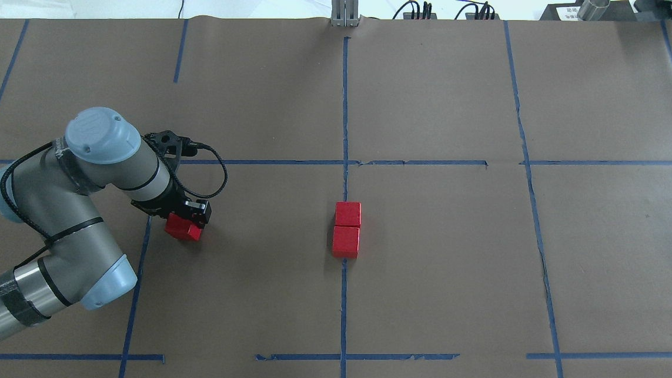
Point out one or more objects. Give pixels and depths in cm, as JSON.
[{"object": "aluminium frame post", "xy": [344, 13], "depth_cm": 99.2}, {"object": "metal cup", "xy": [590, 10], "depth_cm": 107.6}]
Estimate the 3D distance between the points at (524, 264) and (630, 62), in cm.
59.2
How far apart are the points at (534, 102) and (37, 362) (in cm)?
114.5
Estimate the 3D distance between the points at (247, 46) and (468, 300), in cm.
78.5
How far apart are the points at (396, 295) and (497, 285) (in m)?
0.20
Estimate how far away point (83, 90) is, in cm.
96.0
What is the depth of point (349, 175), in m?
0.89
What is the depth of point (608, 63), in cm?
99.3
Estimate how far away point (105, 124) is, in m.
0.52
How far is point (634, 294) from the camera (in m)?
0.80
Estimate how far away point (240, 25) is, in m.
1.03
